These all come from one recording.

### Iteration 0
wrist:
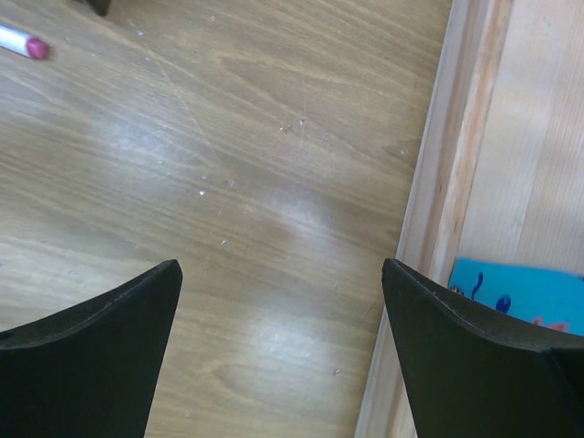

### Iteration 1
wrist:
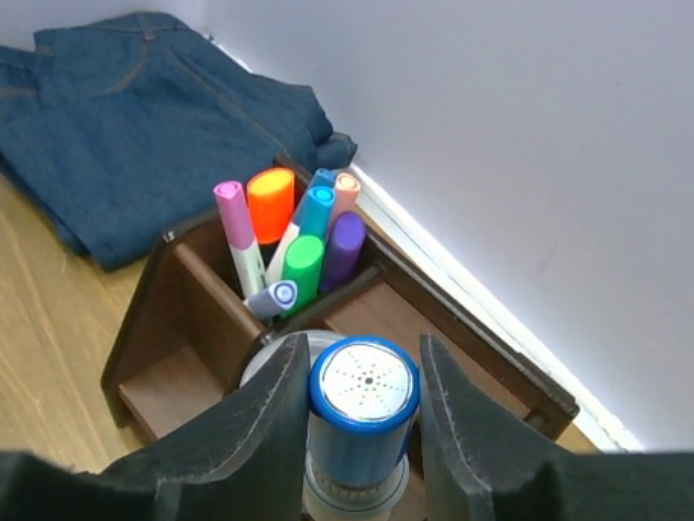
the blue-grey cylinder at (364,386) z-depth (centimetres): 12.8
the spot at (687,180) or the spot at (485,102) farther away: spot at (485,102)
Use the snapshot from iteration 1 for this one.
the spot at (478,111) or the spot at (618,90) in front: spot at (618,90)
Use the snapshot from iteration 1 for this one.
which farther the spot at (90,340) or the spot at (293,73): spot at (293,73)
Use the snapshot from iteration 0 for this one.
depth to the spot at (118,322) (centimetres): 9.8
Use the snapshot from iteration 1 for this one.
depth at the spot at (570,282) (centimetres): 41.3
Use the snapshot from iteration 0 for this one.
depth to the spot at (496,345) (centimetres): 6.3
